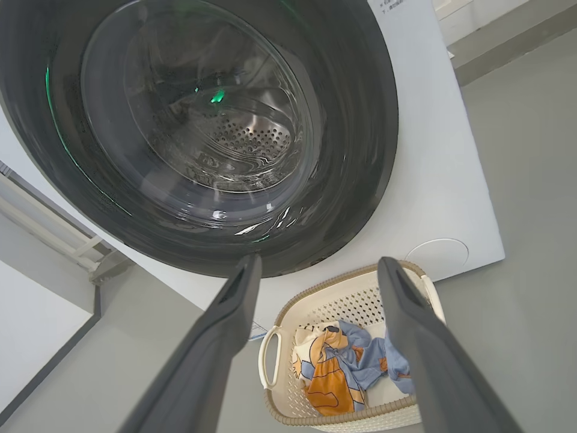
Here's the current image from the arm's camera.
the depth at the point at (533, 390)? 13.9 in
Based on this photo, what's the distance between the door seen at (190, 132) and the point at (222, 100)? 2.9 in
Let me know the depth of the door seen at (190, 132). 17.3 in
